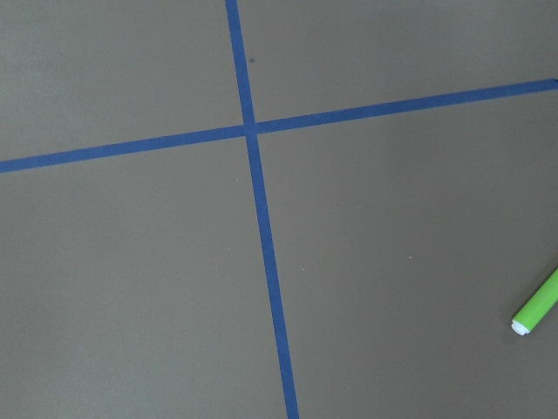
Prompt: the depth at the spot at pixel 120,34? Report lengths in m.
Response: It's roughly 0.348 meters from the lens.

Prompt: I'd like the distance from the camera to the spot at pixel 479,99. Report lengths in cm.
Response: The depth is 34.9 centimeters.

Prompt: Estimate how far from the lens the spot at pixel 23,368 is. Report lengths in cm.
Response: 35.0 centimeters from the camera.

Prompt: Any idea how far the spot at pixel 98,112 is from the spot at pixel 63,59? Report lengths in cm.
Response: The distance is about 5.5 centimeters.

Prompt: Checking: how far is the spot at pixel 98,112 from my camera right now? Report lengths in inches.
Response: 13.7 inches from the camera.

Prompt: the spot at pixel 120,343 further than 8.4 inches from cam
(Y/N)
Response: Y

